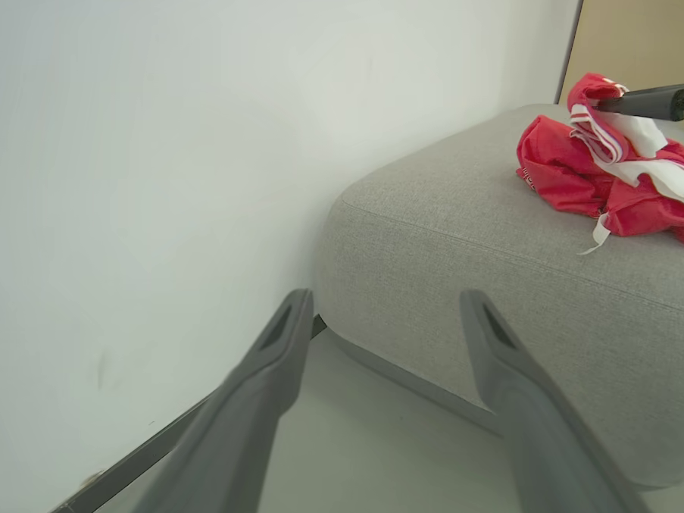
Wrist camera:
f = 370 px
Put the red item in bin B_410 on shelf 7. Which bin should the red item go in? The red item should go in bin B_410.
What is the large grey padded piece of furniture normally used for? It is normally used for sitting on.
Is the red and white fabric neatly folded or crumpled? The red and white fabric is crumpled.
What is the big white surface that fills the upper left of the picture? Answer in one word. Wall
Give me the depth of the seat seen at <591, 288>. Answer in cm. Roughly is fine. 34 cm.
